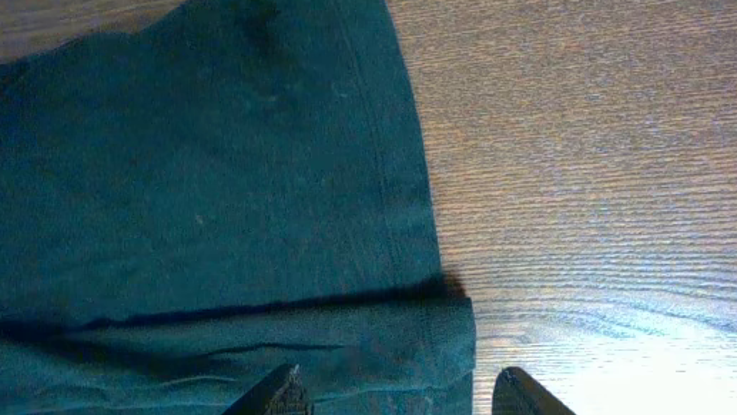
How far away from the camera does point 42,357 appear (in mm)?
268

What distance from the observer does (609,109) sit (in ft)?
0.676

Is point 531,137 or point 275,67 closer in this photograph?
point 531,137

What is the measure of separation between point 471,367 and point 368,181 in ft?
0.339

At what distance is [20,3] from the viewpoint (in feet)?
0.874

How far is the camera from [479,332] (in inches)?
8.77

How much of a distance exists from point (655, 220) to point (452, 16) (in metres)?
0.134

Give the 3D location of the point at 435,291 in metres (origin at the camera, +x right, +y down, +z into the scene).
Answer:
(0.033, 0.042, 0.226)

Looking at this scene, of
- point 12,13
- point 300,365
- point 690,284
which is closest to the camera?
point 690,284

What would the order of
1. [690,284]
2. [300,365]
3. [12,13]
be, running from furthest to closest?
1. [12,13]
2. [300,365]
3. [690,284]

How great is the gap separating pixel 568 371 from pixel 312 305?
0.130 metres

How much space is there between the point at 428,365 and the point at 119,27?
0.782 feet

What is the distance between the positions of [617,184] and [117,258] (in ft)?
0.857

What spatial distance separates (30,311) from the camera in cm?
27.4

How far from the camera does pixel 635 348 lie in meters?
0.208

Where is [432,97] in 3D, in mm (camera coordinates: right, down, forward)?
(31, -53, 222)

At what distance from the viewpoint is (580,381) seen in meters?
0.214

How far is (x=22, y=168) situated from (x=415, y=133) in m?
0.222

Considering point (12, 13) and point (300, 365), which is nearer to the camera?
point (300, 365)

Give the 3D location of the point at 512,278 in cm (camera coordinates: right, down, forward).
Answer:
(7.0, 3.4, 21.8)

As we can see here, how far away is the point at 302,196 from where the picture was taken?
0.237 metres

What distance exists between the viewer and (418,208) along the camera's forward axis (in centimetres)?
22.5

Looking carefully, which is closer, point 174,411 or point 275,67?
point 275,67
